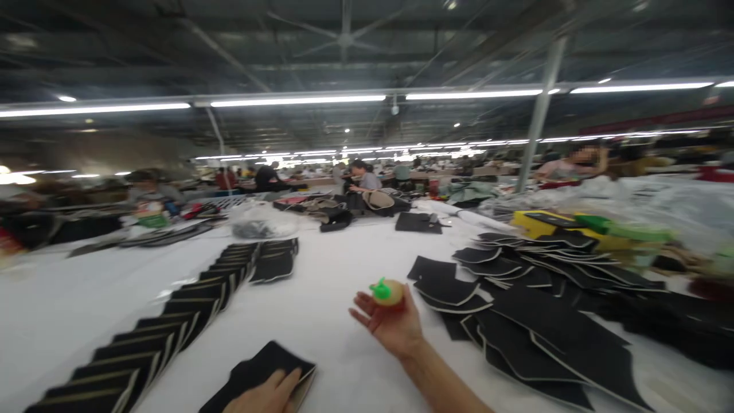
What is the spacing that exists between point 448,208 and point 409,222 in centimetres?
40.6

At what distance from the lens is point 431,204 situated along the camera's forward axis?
127.6 centimetres

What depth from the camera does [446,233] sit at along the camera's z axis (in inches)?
33.22

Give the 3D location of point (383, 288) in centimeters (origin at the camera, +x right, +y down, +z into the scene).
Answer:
(3.0, 16.9, 28.6)

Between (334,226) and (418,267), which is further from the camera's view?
(334,226)

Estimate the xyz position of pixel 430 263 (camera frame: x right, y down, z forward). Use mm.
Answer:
(214, 235, 579)

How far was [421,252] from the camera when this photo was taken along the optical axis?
2.264 feet

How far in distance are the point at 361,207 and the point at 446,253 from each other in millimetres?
588

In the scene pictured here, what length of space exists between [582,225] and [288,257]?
3.358ft

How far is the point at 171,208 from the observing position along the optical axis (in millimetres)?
1466

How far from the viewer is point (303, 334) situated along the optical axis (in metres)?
0.372

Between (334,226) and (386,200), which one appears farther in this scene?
(386,200)

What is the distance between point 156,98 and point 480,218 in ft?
7.094

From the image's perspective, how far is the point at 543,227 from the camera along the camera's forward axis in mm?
679

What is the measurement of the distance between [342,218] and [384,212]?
0.276 metres

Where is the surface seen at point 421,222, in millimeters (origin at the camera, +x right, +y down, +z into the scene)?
(295, 92, 914)

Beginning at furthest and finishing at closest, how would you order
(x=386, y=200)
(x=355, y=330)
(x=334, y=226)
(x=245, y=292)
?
(x=386, y=200) → (x=334, y=226) → (x=245, y=292) → (x=355, y=330)

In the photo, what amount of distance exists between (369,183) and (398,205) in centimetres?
87.4

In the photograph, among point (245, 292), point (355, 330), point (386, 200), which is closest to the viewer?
point (355, 330)

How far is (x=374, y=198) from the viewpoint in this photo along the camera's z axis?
115.8 cm

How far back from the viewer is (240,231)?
3.072 ft

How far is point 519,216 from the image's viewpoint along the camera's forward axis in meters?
0.807
